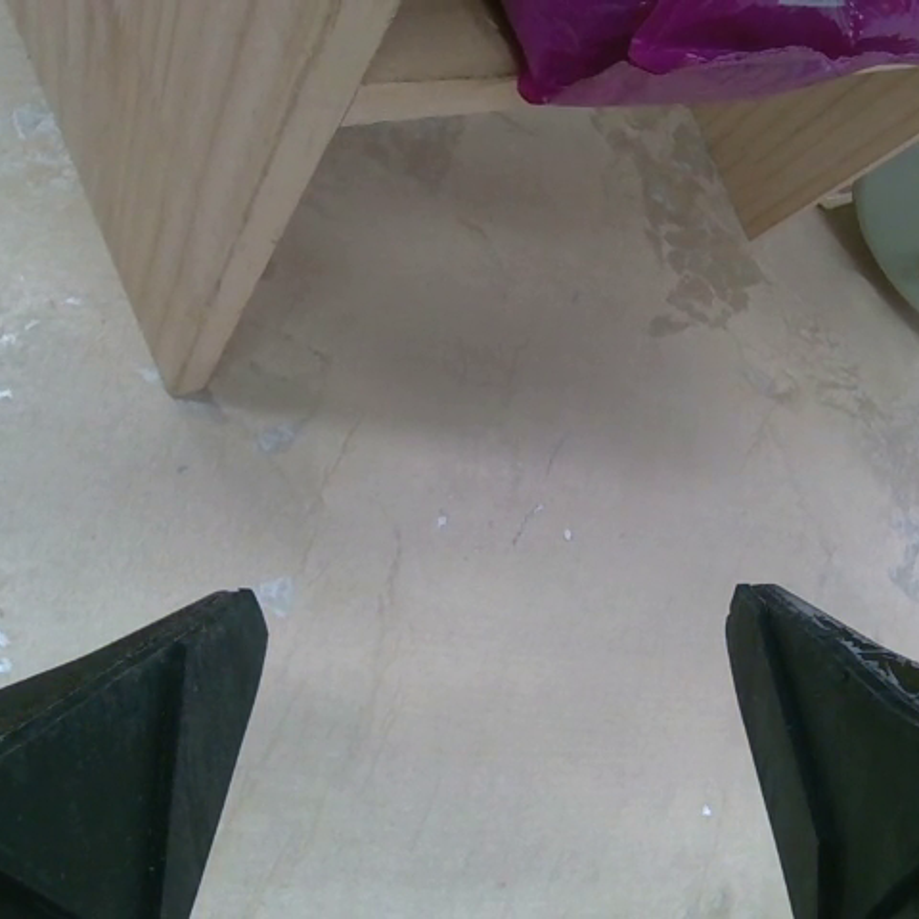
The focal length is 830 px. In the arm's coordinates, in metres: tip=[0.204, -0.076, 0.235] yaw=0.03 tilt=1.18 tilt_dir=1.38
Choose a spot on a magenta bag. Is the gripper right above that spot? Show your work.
Magenta bag: pixel (615, 52)
Going straight down, the gripper lands at: (252, 665)
Error right in the image ≈ 0.015 m
Error up in the image ≈ 0.115 m
Image right, in the arm's axes = (cos(yaw), sin(yaw)) = (cos(0.03), sin(0.03)) = (1.000, 0.030)
Image up, in the arm's axes = (-sin(yaw), cos(yaw)) = (-0.030, 1.000)
Move = error right × image right + error up × image up = 0.015 × (1.000, 0.030) + 0.115 × (-0.030, 1.000) = (0.012, 0.115) m
New position = tip + move = (0.204, -0.076) + (0.012, 0.115) = (0.216, 0.039) m
Length of the move = √(0.012² + 0.115²) = 0.116 m
Lined up (within 0.02 m)? 0.116 ≥ 0.02, so no
